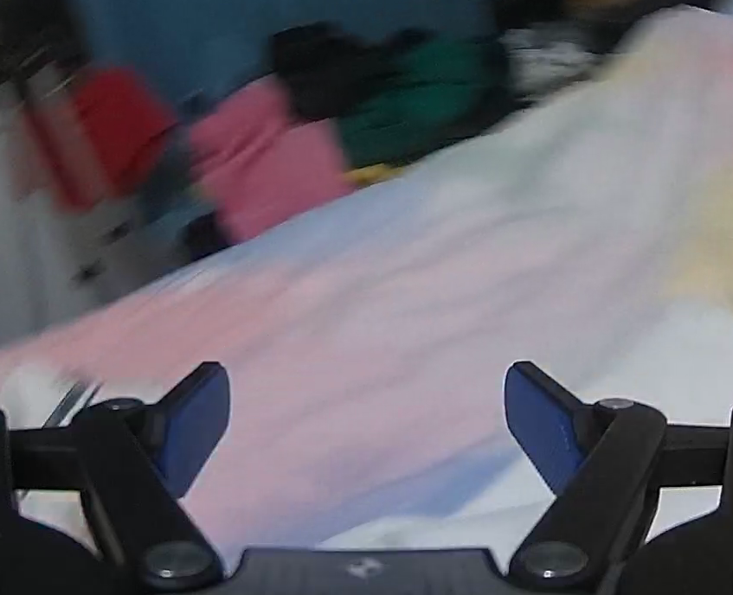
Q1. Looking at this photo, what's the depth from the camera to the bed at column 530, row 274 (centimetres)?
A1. 46.0 centimetres.

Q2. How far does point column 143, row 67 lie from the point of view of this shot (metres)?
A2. 1.527 metres.

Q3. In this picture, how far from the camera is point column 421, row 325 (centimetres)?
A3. 45.3 centimetres.

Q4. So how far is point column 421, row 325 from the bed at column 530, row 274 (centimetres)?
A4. 8.8 centimetres.

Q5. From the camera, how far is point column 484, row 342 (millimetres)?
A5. 415 millimetres.

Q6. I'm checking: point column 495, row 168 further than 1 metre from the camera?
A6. Nope.

